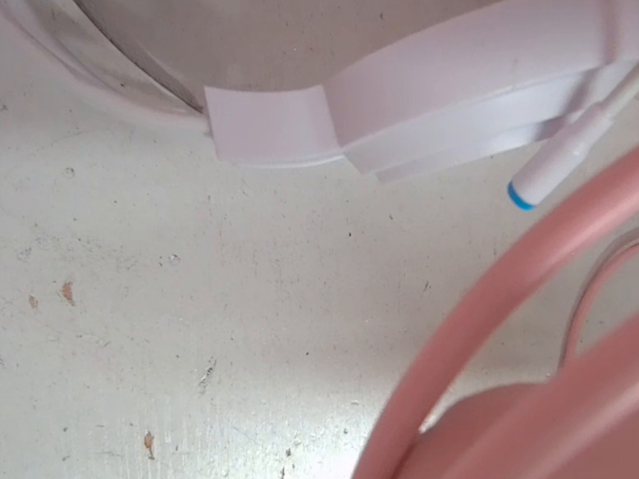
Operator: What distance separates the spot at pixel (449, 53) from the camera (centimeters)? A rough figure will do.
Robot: Somewhere near 13 cm.
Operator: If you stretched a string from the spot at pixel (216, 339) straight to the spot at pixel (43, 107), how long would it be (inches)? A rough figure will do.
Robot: roughly 4 in
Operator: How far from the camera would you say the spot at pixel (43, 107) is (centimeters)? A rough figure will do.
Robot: 20 cm or so.
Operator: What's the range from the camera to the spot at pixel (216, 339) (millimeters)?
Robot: Maybe 219 mm.
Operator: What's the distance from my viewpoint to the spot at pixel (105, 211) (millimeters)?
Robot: Estimated at 209 mm.
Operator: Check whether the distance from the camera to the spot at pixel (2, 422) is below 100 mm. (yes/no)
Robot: No.
